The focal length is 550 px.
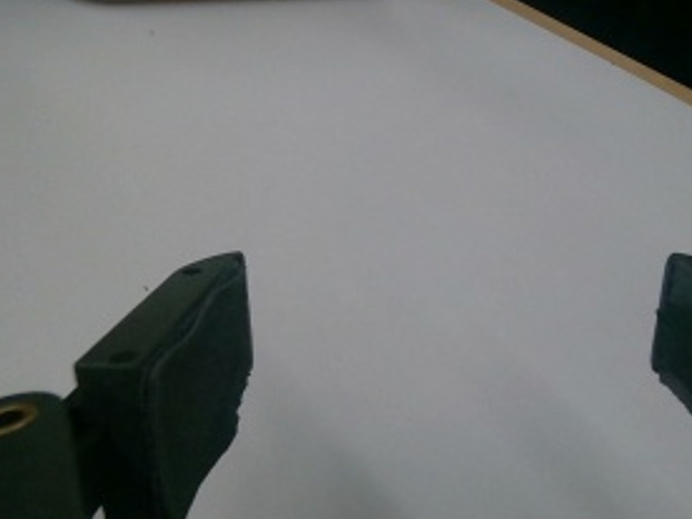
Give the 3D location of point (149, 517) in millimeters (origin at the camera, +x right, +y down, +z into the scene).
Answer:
(-24, 31, 70)

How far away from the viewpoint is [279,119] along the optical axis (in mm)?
262

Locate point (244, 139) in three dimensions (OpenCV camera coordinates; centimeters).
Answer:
(-4.4, -5.3, 24.5)

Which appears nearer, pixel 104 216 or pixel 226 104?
pixel 104 216

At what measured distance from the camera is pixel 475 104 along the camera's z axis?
0.31m

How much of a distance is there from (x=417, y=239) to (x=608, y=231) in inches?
3.60

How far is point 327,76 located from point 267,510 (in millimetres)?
235

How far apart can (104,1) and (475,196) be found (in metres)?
0.25

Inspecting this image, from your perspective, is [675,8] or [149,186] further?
[675,8]

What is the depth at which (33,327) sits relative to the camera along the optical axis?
161mm

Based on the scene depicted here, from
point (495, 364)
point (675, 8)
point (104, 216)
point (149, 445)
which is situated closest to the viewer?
point (149, 445)

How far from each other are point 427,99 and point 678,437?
21.1cm

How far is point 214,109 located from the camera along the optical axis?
0.853ft

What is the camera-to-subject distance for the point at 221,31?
0.33 metres

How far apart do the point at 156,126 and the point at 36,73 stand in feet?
0.22

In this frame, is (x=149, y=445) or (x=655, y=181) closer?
(x=149, y=445)

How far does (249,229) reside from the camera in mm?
202

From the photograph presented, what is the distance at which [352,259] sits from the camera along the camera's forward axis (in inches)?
7.78

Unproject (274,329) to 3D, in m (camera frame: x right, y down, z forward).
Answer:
(-0.021, 0.021, 0.170)

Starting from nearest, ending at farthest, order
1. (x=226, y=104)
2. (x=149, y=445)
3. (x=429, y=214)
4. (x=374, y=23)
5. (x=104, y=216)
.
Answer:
(x=149, y=445), (x=104, y=216), (x=429, y=214), (x=226, y=104), (x=374, y=23)

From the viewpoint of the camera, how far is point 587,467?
14.8 centimetres

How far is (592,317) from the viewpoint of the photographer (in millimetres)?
192

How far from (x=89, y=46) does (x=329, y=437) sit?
24.5 centimetres
